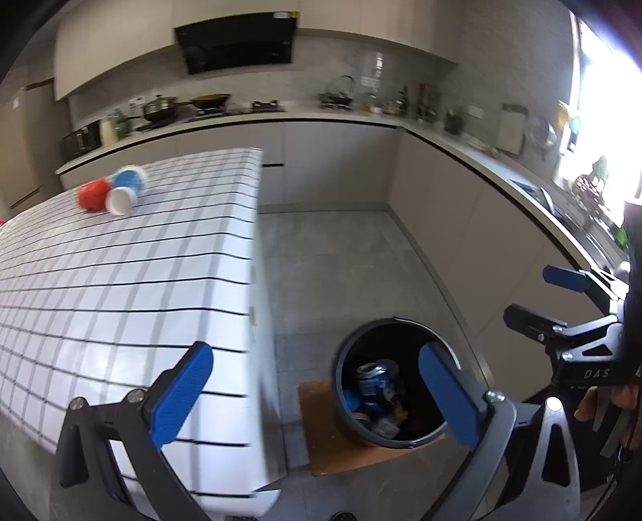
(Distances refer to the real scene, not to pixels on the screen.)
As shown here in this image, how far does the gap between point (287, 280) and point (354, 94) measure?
1662 millimetres

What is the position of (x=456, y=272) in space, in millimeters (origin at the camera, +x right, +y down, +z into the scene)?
(785, -11, 1192)

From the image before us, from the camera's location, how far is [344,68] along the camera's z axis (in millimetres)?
1474

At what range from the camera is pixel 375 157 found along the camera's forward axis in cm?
162.8

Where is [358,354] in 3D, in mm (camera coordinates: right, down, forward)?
(90, 159, 467)

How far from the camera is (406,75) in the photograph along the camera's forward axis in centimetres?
150.5

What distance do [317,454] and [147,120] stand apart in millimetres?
2245

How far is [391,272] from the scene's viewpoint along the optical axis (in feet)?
4.87

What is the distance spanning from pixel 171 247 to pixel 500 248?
114.8 cm

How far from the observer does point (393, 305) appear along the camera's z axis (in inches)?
51.30

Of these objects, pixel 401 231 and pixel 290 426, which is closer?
pixel 290 426

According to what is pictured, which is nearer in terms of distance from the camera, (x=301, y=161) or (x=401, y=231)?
(x=301, y=161)

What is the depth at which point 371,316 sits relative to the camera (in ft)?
4.10

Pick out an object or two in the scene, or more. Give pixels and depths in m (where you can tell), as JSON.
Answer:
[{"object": "black trash bin", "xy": [401, 439]}, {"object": "red cup", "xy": [91, 194]}, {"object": "blue-and-white cup", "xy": [126, 188], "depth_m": 0.296}, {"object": "crushed blue can", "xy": [377, 377], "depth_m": 0.422}, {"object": "brown mat", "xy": [321, 441], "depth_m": 0.475}]

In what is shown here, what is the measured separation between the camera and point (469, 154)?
948mm

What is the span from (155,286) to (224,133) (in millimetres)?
1520

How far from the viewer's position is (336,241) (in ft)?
5.50

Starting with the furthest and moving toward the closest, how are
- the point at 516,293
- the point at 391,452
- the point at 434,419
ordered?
1. the point at 516,293
2. the point at 391,452
3. the point at 434,419
